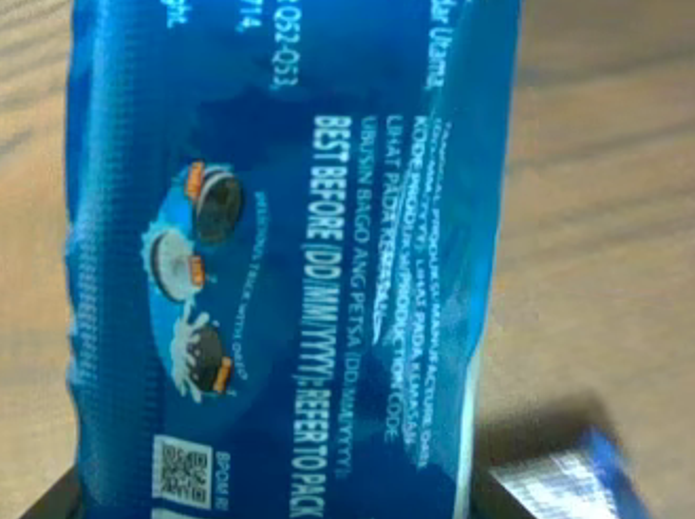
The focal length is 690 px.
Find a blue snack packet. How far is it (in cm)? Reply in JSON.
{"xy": [298, 9], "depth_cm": 5.5}
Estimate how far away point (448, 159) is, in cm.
6.0
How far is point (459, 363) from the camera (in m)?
0.066
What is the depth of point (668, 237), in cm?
19.7
